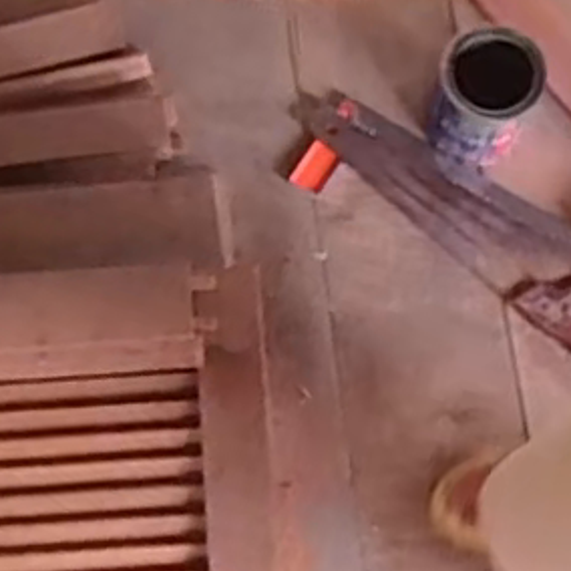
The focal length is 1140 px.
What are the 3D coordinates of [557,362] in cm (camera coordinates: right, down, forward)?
(29.5, 8.5, 125.4)

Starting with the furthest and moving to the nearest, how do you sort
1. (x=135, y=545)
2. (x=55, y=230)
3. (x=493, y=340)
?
1. (x=493, y=340)
2. (x=55, y=230)
3. (x=135, y=545)

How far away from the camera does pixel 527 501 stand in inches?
27.41

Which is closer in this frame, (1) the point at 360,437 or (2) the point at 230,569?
(2) the point at 230,569

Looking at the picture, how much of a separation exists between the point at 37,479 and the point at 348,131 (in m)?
0.55

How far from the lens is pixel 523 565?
72.6 cm

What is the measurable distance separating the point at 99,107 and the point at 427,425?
0.51 metres

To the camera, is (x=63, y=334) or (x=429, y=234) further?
(x=429, y=234)

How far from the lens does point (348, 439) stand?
122.4 centimetres

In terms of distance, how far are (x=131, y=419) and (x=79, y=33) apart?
0.52 m

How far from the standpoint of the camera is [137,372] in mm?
1010

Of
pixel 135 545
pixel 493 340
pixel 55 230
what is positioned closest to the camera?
pixel 135 545

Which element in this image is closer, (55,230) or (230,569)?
(230,569)

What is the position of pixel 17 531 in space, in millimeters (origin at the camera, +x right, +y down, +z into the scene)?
(-239, 220, 993)

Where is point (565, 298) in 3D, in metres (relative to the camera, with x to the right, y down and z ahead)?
(0.304, 0.015, 1.259)

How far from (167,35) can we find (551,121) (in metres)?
0.45

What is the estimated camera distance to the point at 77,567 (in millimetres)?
988

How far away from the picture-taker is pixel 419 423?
123.4 cm

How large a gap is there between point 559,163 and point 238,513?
1.913 feet

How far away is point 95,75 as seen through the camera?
4.236ft

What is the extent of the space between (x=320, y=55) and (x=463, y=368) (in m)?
0.41

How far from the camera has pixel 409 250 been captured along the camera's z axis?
1.28 m

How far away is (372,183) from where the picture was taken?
1300 mm
